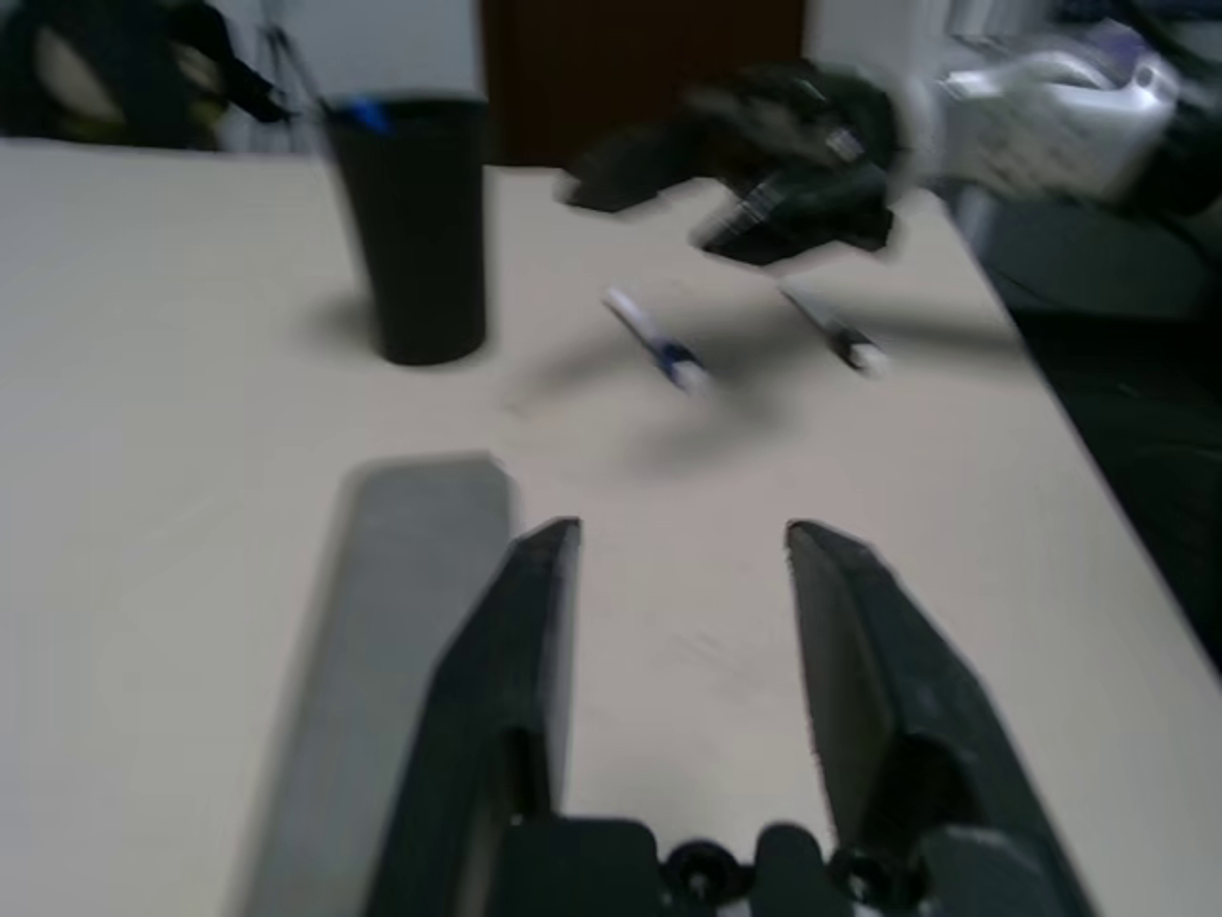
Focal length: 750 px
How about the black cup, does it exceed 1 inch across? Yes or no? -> Yes
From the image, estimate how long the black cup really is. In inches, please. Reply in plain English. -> Measured along its longest side, the black cup is about 5.1 inches.
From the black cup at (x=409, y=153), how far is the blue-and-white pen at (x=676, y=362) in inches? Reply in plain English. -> Measured in 3D, the distance from the black cup at (x=409, y=153) to the blue-and-white pen at (x=676, y=362) is 5.9 inches.
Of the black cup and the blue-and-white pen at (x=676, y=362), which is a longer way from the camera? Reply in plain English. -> Between the blue-and-white pen at (x=676, y=362) and the black cup, the one that lies farther from the camera is the blue-and-white pen.
